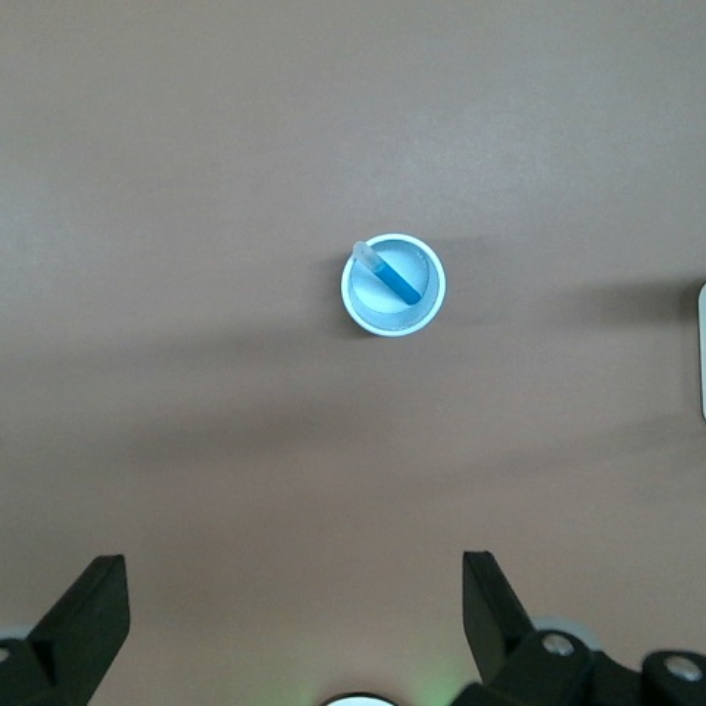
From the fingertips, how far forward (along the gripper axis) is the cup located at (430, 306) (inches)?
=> 14.0 in
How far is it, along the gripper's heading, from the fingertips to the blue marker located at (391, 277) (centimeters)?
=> 40.9 cm
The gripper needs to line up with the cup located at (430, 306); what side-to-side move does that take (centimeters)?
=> right by 10.1 cm
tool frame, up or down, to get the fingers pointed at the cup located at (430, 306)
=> up
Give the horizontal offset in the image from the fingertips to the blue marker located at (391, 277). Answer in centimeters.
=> right by 7.3 cm
